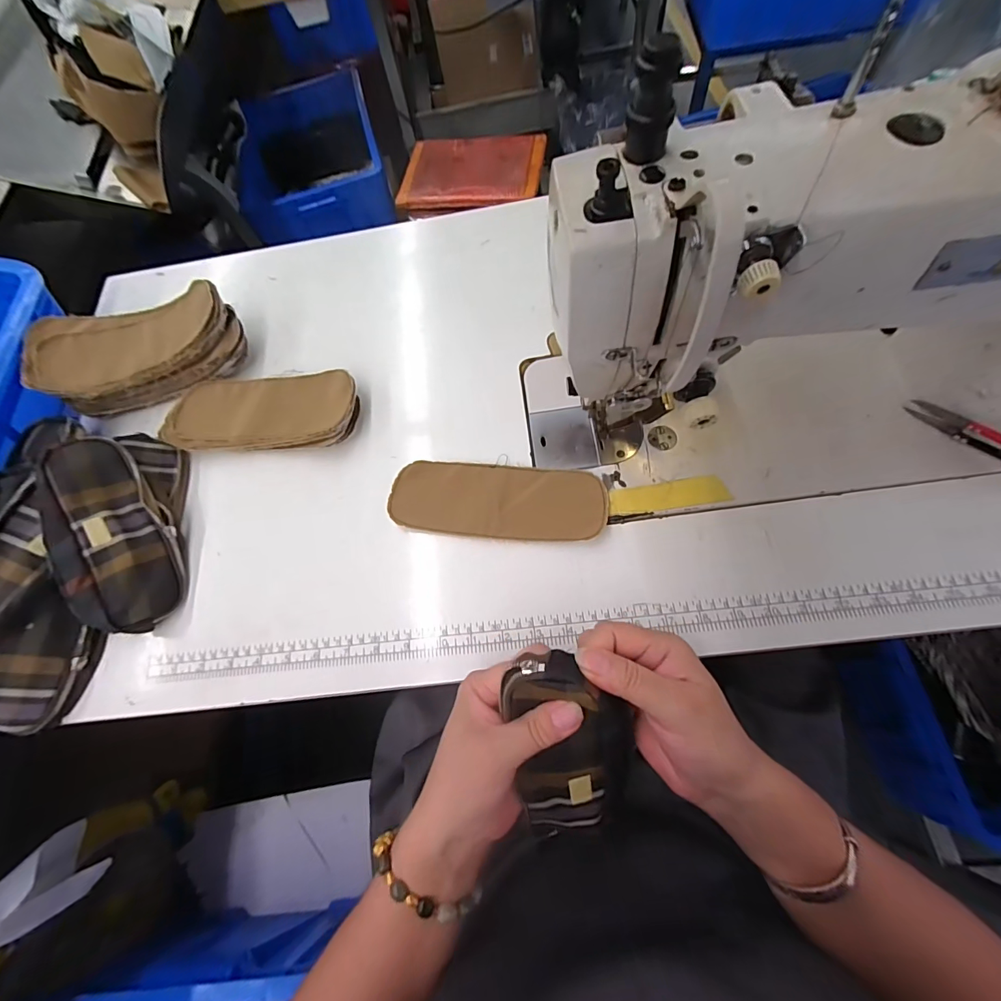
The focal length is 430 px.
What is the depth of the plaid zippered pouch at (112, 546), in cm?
38.8
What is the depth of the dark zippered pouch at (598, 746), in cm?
27.2
